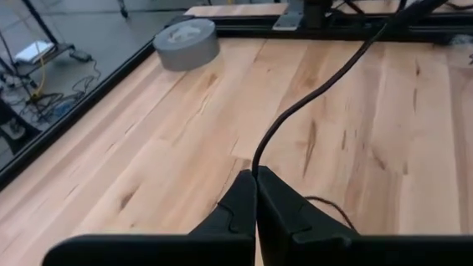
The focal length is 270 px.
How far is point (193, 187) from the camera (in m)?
0.350
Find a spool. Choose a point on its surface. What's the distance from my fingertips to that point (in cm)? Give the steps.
Where the fingertips would meet: pixel (251, 183), depth ≈ 11.0 cm
Spool: pixel (186, 43), depth ≈ 53.8 cm
Ahead = object depth - fingertip depth = 53.8 - 11.0 = 42.8 cm
Right of the fingertips ≈ -9.0 cm
Down from the fingertips ≈ -20.4 cm
Distance = √(ahead² + right² + down²) = √(42.8² + (-9.0)² + (-20.4)²) = 48.3 cm
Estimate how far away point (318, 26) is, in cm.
52.6
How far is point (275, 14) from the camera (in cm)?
61.2
